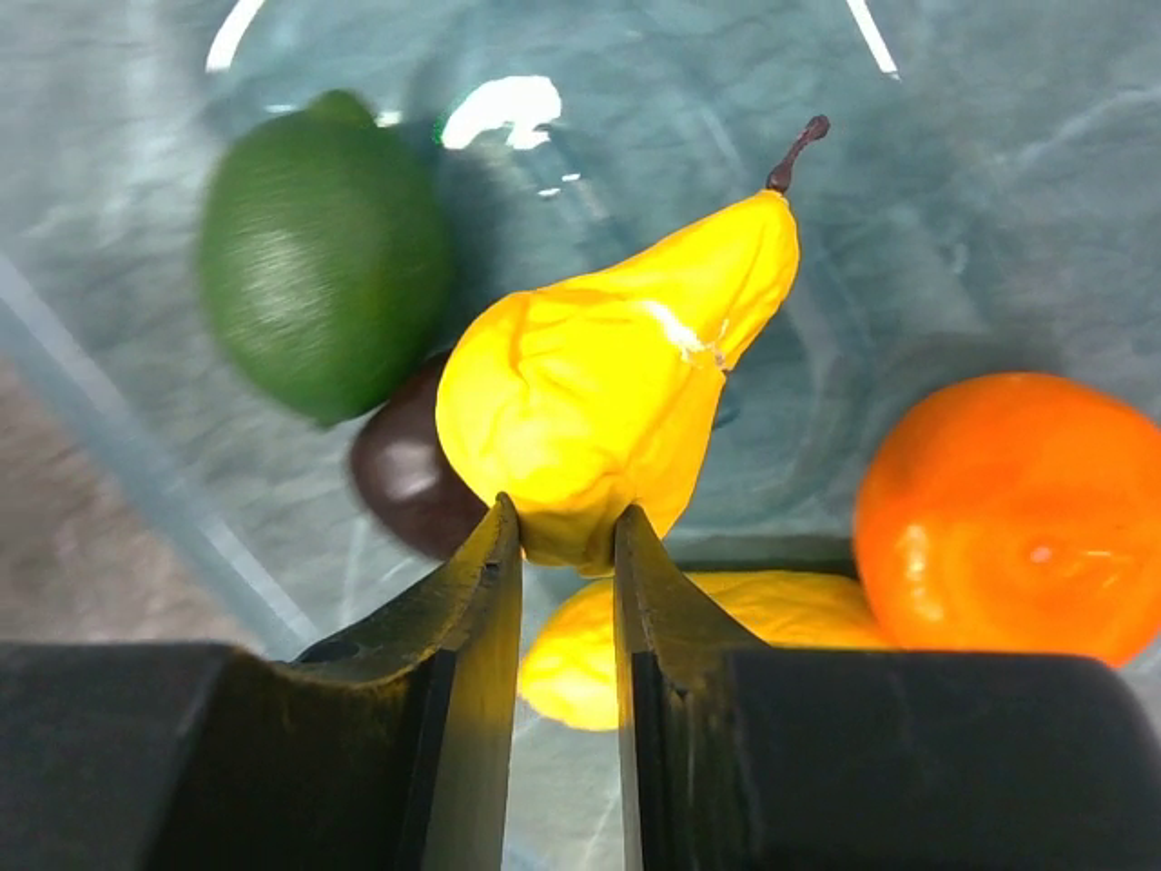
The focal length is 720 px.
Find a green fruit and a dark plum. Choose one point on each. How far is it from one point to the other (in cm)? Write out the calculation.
Green fruit: pixel (323, 280), depth ≈ 17.7 cm
Dark plum: pixel (409, 476), depth ≈ 19.3 cm
Gap across the image ≈ 5.3 cm
Depth gap = 19.3 − 17.7 = 1.6 cm
Distance = √(gap across the image² + depth gap²) = √(5.3² + 1.6²) = 5.5 cm
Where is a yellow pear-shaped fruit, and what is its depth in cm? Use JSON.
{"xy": [608, 389], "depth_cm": 13.1}
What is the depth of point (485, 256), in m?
0.23
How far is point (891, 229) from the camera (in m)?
0.21
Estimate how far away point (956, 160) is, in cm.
20.0
